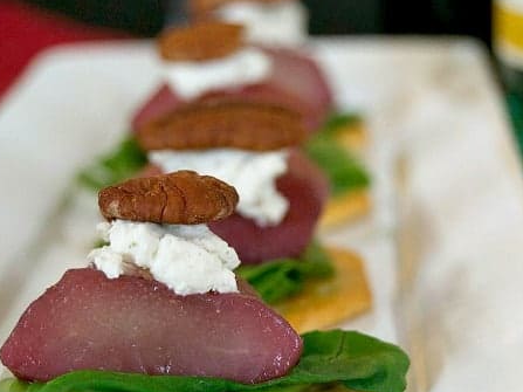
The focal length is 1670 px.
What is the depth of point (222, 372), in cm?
27.3
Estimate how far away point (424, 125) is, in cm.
44.5
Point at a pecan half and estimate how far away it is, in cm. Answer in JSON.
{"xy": [224, 126], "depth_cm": 33.1}
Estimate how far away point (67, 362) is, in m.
0.274
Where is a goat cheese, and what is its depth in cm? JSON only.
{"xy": [169, 255], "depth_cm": 26.9}
